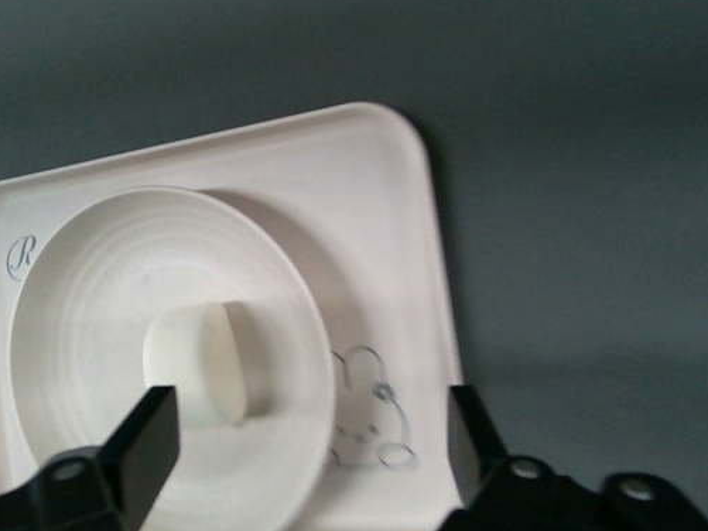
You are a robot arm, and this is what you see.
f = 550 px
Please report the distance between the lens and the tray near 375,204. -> 28.0 cm.
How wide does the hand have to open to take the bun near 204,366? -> 5.0 cm.
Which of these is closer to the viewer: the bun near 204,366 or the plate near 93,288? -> The bun.
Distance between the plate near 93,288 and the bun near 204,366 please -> 10.3 cm.
